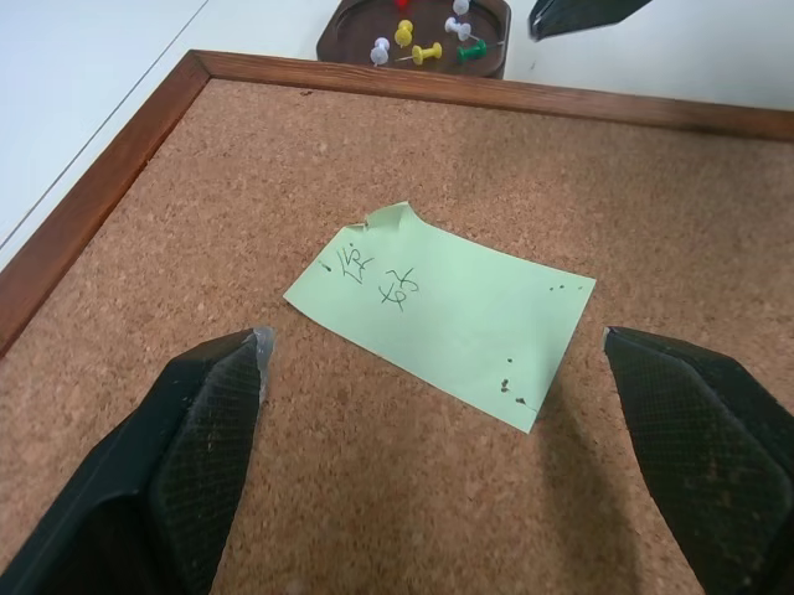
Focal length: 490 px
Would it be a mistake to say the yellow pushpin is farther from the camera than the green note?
no

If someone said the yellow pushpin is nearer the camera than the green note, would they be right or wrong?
wrong

